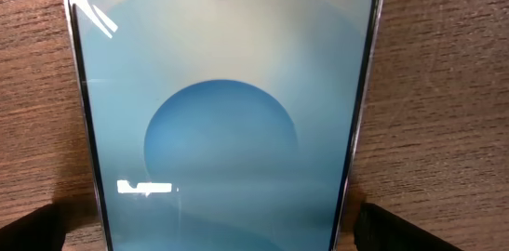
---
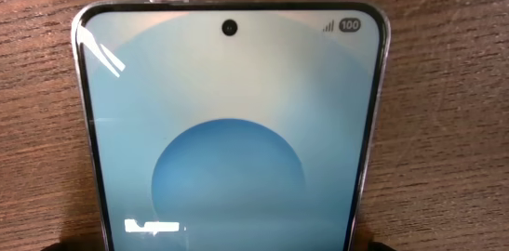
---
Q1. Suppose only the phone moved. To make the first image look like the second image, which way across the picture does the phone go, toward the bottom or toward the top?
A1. toward the bottom

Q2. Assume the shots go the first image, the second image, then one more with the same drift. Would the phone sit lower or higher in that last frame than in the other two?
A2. lower

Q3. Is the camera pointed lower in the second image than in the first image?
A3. no

